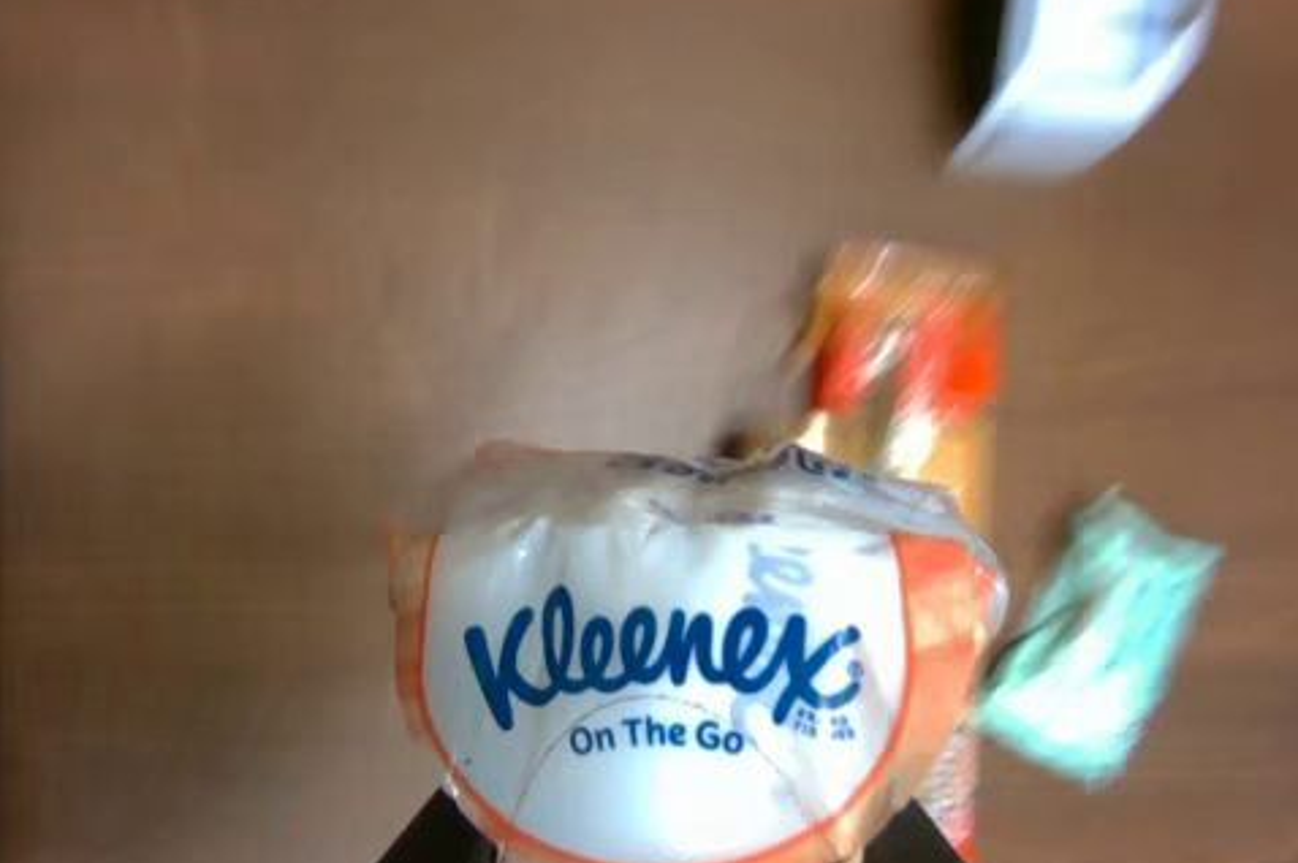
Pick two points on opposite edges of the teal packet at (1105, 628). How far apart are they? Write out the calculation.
Actual span: about 14.2 cm
Edges: (1036, 761), (1159, 528)
Span in pixels = sqrt((1159 - 1036)^2 + (761 - 528)^2) = 263 px
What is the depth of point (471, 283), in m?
0.388
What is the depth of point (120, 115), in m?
0.355
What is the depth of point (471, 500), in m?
0.077
